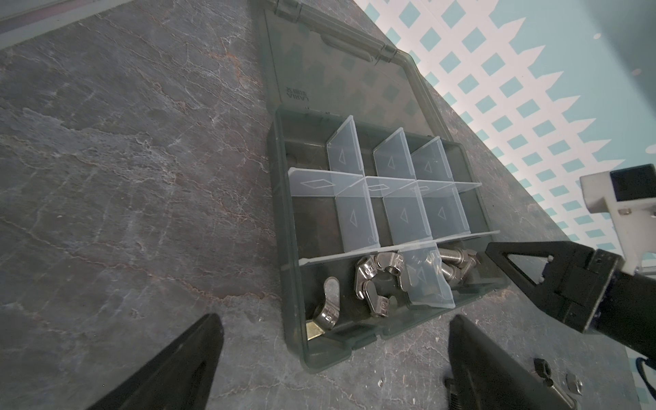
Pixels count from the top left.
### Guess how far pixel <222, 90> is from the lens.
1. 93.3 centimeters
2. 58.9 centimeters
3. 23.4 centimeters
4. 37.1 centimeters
3

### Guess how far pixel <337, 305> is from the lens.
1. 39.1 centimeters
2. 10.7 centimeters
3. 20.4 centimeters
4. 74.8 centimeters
3

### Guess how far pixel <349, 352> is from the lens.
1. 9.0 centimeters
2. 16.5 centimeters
2

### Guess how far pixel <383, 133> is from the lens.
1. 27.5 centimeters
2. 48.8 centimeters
1

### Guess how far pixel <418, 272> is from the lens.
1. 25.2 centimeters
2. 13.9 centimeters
1

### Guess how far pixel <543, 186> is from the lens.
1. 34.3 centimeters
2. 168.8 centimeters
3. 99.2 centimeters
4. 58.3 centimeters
4

